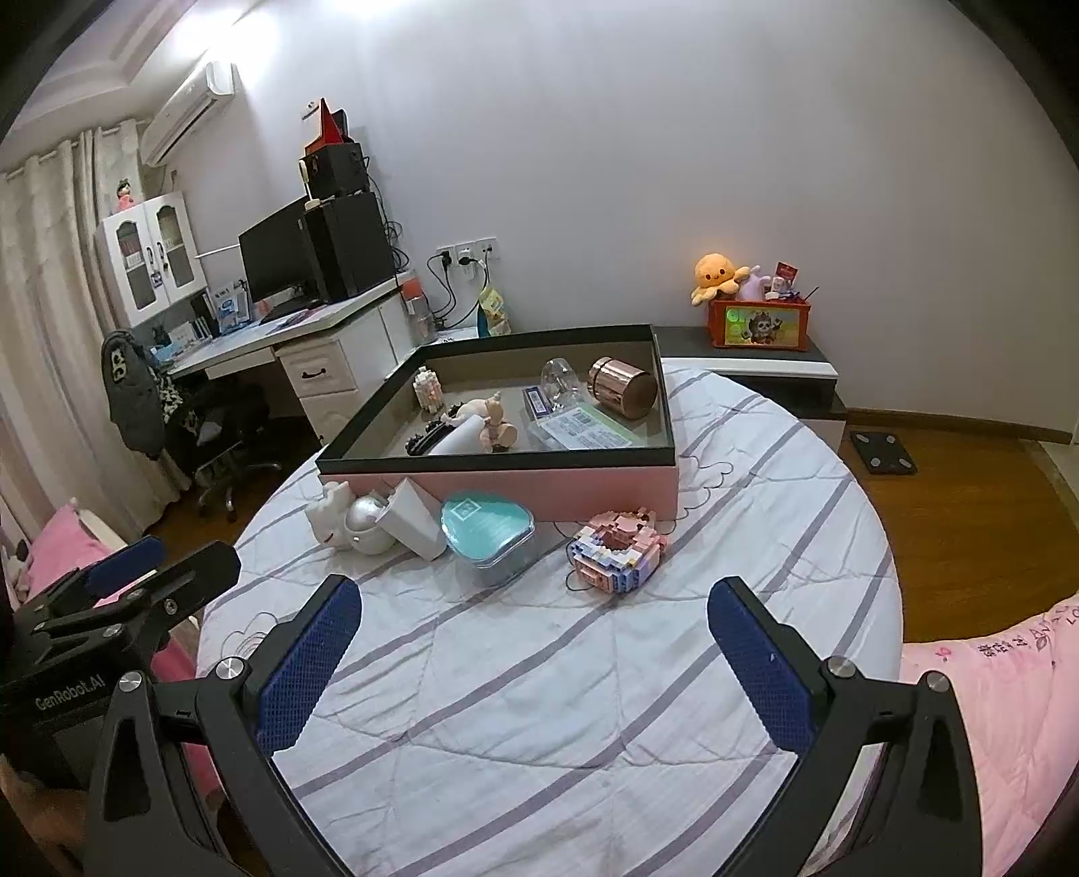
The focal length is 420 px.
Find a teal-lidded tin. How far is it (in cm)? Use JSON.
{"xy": [489, 531], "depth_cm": 25.5}
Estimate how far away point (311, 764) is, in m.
0.162
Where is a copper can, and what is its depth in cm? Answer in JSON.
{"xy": [620, 385], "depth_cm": 35.4}
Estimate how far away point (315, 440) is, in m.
2.022
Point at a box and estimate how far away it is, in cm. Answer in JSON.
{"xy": [736, 324], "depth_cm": 113.0}
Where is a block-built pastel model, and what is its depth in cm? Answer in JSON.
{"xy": [616, 549], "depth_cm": 25.0}
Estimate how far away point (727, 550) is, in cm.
24.1
